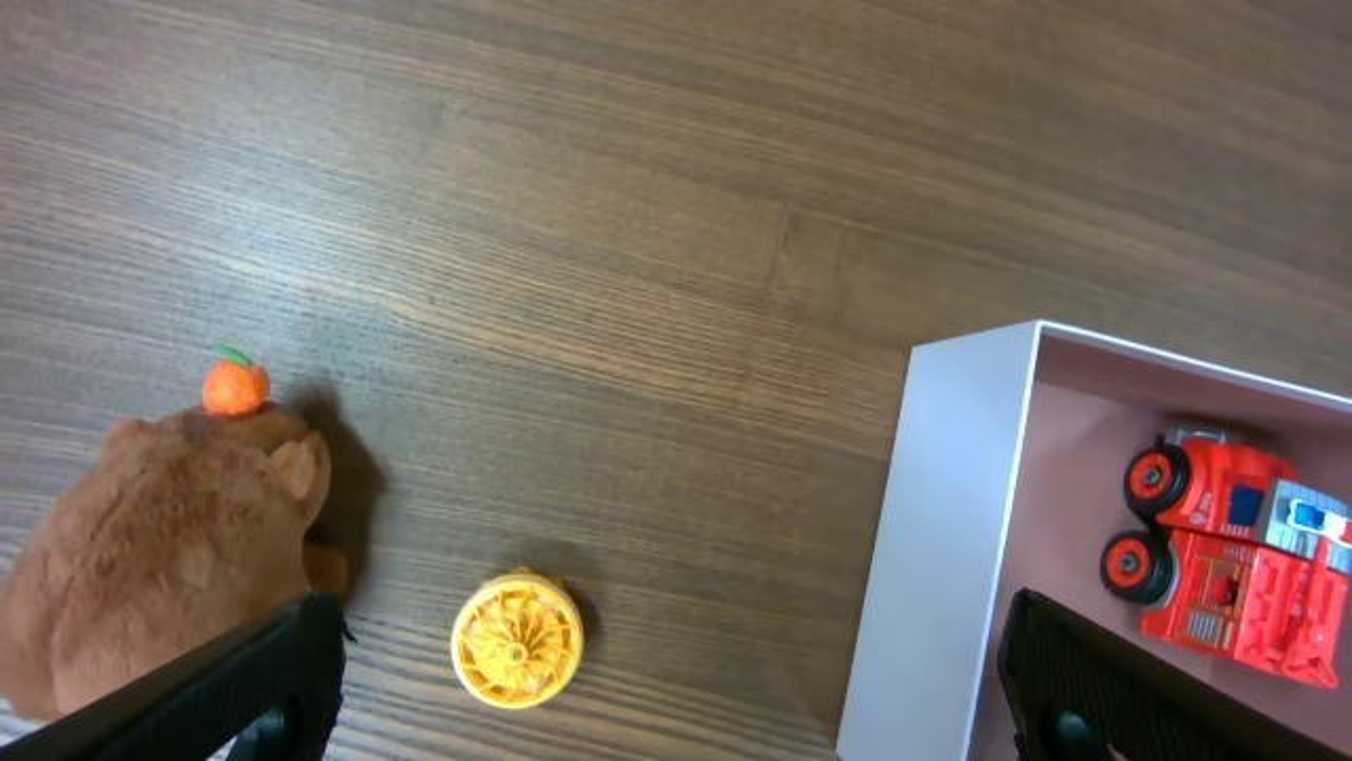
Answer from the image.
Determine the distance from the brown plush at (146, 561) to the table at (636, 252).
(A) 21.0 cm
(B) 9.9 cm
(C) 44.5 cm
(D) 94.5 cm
A
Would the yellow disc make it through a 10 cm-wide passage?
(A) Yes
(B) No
A
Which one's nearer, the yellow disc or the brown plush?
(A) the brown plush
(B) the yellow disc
A
